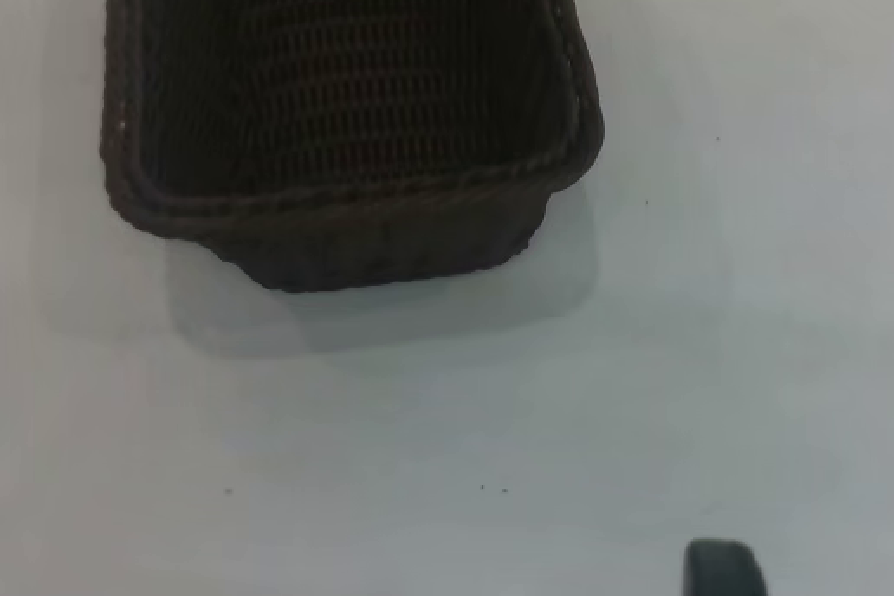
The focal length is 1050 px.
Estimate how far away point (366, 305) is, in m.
0.508
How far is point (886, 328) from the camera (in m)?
0.518
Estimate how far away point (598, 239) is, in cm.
53.6
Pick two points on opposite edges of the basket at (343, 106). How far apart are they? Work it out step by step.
Actual span ≈ 19.2 cm
Opposite edges: (104, 110), (598, 110)
Span in pixels = 598 − 104 = 494 px
